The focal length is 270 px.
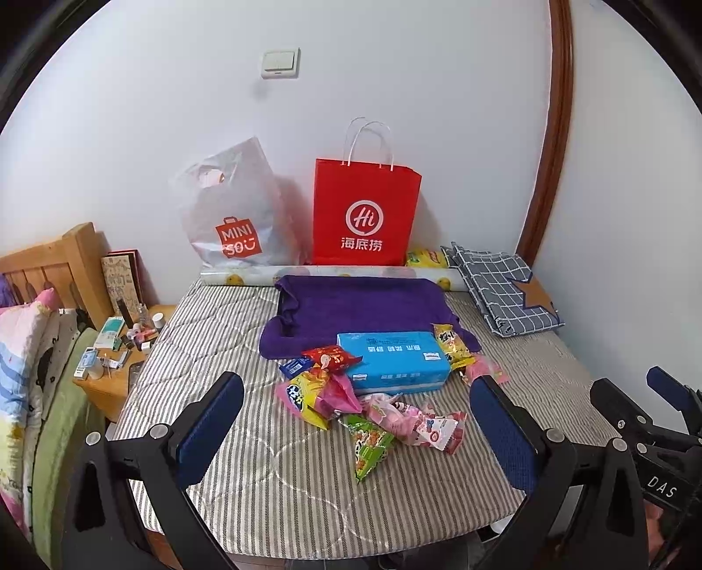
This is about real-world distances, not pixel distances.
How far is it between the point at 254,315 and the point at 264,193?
0.810 ft

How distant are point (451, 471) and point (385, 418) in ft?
0.385

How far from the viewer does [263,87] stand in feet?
1.535

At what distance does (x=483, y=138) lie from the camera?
59.6 centimetres

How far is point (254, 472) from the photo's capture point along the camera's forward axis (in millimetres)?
253

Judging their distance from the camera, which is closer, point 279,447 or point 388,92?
point 279,447

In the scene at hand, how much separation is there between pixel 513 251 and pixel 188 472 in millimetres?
993

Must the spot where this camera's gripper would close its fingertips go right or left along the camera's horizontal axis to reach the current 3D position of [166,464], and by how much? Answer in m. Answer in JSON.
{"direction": "left", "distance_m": 0.051}

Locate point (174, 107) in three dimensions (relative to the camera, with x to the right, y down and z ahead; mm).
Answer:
(-466, -490, 442)

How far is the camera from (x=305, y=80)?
47.6 centimetres

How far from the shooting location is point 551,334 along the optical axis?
559 millimetres

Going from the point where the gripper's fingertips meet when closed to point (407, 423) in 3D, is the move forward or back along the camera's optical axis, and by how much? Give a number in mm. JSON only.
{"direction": "forward", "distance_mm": 166}

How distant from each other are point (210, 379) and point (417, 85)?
76.8cm

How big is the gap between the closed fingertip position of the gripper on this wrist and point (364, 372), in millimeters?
220

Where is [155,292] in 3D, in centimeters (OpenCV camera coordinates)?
(-68.5, -2.1, 73.4)

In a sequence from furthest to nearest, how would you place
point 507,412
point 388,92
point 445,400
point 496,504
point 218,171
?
point 388,92
point 218,171
point 445,400
point 496,504
point 507,412

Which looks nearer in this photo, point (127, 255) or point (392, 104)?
point (392, 104)

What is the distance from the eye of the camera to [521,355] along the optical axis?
1.577 ft

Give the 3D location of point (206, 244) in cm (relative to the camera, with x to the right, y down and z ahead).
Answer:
(-34.3, -12.4, 54.2)

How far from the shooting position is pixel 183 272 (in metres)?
0.714

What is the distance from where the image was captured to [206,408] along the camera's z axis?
0.252ft

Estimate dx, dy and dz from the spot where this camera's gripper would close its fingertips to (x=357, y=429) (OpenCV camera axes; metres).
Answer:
(0.002, 0.122, 0.167)

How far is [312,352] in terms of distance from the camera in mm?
340

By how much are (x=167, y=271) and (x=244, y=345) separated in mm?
516

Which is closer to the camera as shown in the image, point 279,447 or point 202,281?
point 279,447

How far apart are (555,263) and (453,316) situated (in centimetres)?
48.8

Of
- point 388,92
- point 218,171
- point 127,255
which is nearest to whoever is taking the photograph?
point 218,171
